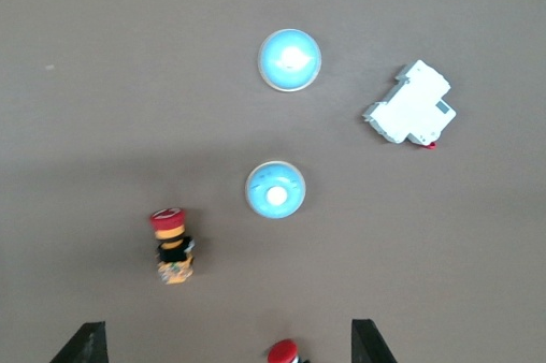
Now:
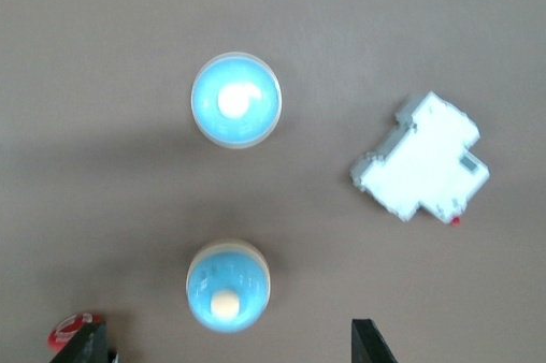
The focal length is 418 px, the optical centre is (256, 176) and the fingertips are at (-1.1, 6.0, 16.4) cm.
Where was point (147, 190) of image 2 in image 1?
[222, 121]
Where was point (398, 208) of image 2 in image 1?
[394, 137]
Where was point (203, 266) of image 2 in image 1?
[261, 173]
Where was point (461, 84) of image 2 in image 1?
[441, 58]
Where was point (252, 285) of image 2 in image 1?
[294, 185]
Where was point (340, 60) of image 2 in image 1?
[360, 37]
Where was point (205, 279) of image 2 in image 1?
[262, 181]
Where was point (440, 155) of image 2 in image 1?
[423, 101]
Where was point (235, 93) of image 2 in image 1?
[292, 53]
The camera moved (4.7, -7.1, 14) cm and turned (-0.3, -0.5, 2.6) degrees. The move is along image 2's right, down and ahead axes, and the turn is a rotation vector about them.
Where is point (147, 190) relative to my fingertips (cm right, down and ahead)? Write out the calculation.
In image 1: (222, 121)
Lens distortion: small
Without the rotation = (222, 121) rotated by (0.3, 0.5, -2.6) degrees = (223, 120)
Parallax in x = 223 - 147 = 76 px
Pixels from centre = 223 - 256 = -33 px
Depth = (focal length * move right - pixels from centre * move ahead) / parallax = (418 * 4.7 - (-33) * 14) / 76 = (1964.6 - (-462)) / 76 = 2426.6 / 76 = 31.9 cm
Right of the camera = (x - centre x) * depth / focal length = (147 - 256) * 31.9 / 418 = -8.3 cm
Down from the camera = (y - centre y) * depth / focal length = (190 - 176) * 31.9 / 418 = 1.1 cm
From the fingertips = (right, down, depth) - fingertips = (-8.3, 1.1, 31.9) - (-1.1, 6.0, 16.4) = (-7.2, -4.9, 15.5) cm
Between the fingers? no
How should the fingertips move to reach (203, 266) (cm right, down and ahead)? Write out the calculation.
In image 1: (261, 173)
Lens distortion: small
Without the rotation = (261, 173) rotated by (0.3, 0.5, -2.6) degrees = (264, 171)
Parallax in y = 171 - 266 = -95 px
Pixels from centre = 171 - 176 = -5 px
Depth = (focal length * move down - pixels from centre * move ahead) / parallax = (418 * (-7.1) - (-5) * 14) / (-95) = (-2967.8 - (-70)) / (-95) = -2897.8 / (-95) = 30.5 cm
Right of the camera = (x - centre x) * depth / focal length = (203 - 256) * 30.5 / 418 = -3.9 cm
Down from the camera = (y - centre y) * depth / focal length = (266 - 176) * 30.5 / 418 = 6.6 cm
From the fingertips = (right, down, depth) - fingertips = (-3.9, 6.6, 30.5) - (-1.1, 6.0, 16.4) = (-2.8, 0.6, 14.1) cm
Between the fingers? no
